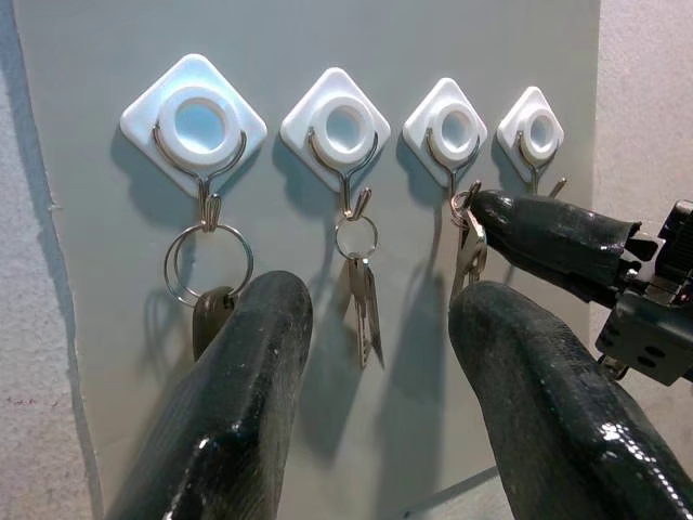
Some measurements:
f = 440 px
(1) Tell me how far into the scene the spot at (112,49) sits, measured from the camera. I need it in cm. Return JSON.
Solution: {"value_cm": 14.5}
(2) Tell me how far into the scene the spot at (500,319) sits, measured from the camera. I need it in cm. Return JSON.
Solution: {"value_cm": 8.0}
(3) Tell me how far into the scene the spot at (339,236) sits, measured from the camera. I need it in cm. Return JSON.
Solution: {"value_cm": 19.2}
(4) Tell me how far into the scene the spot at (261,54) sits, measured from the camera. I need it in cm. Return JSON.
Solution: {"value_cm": 16.8}
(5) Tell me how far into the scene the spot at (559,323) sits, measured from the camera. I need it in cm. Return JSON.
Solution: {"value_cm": 7.5}
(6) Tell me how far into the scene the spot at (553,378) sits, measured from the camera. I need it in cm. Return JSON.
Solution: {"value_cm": 6.3}
